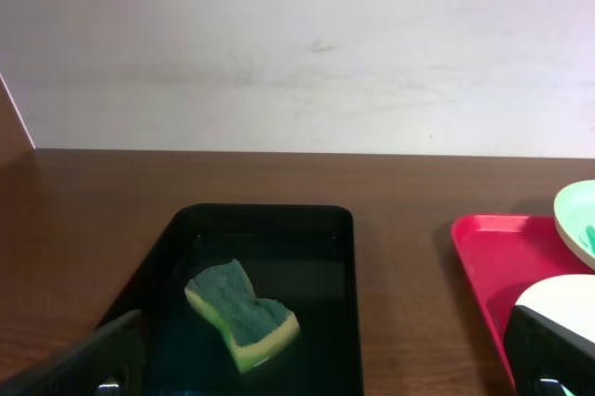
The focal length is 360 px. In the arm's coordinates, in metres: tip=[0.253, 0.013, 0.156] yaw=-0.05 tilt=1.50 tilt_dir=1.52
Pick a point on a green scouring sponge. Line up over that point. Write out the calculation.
Green scouring sponge: at (256, 325)
Where the gripper would land: below the image
Gap right in the image: about -0.054 m
Gap up in the image: about 0.123 m
Image right, in the arm's axes = (cos(yaw), sin(yaw)) = (cos(-0.05), sin(-0.05)) = (0.999, -0.050)
Image up, in the arm's axes = (-sin(yaw), cos(yaw)) = (0.050, 0.999)
Move = gap right * image right + gap up * image up = -0.054 * (0.999, -0.050) + 0.123 * (0.050, 0.999) = (-0.048, 0.126) m
New position = tip + move = (0.253, 0.013) + (-0.048, 0.126) = (0.205, 0.139) m
Length of the move = sqrt((-0.048)^2 + 0.126^2) = 0.135 m
Lined up to begin with (within 0.02 m)? 0.135 >= 0.02, so no
